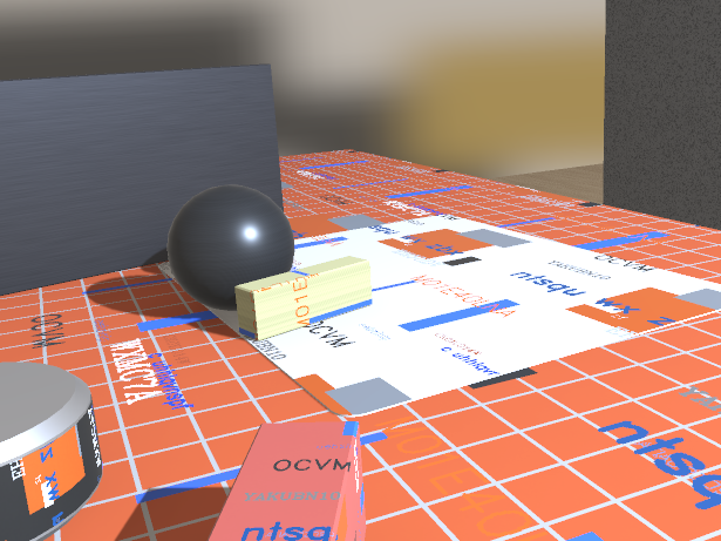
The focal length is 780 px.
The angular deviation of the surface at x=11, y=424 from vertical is 90 degrees.
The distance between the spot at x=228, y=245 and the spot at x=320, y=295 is 0.05 m.
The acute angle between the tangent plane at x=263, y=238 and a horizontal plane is 76 degrees.
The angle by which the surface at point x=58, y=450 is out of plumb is 0 degrees.
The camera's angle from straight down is 75 degrees.
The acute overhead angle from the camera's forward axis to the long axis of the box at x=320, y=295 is 51 degrees.
